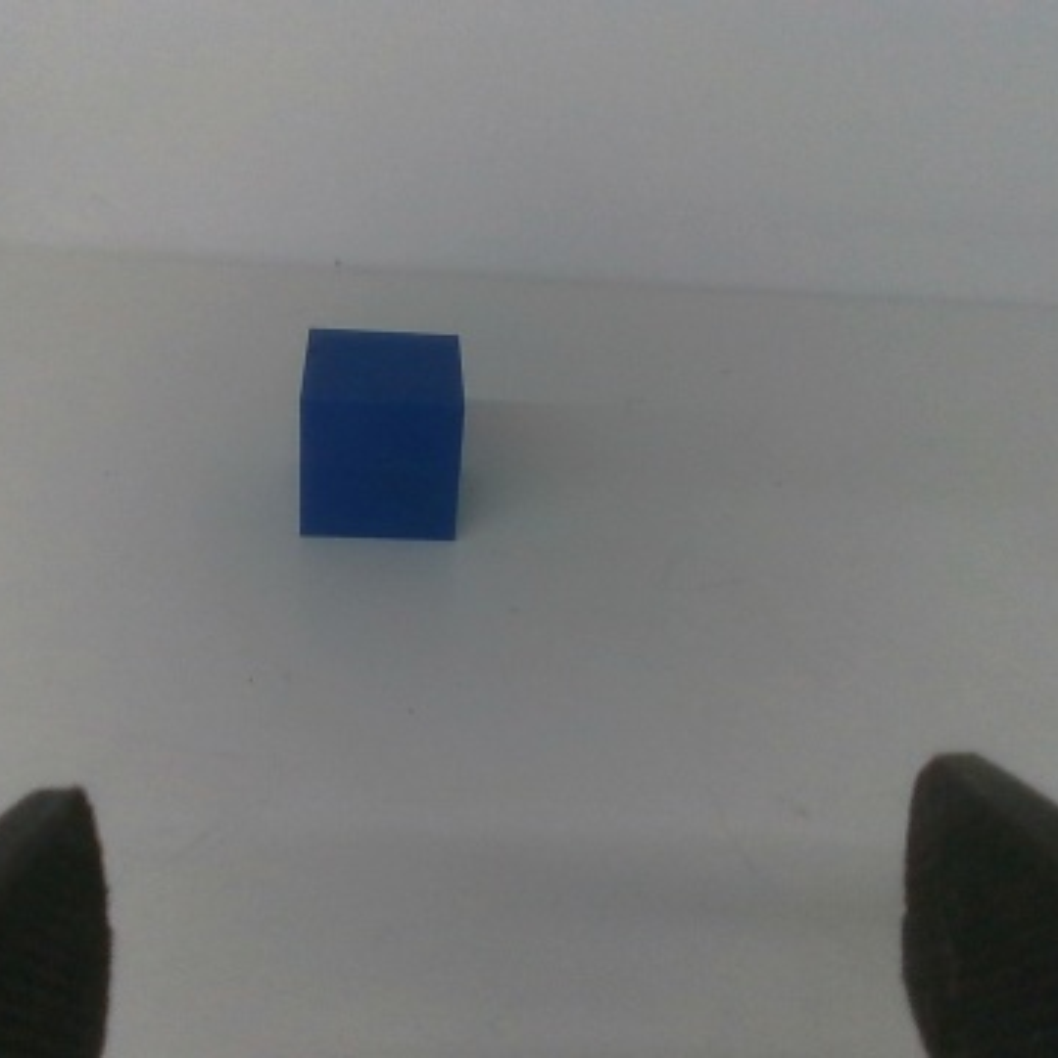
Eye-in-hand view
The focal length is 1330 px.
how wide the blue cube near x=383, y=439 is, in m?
Approx. 0.050 m
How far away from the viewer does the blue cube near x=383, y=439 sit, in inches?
Approx. 16.3 in
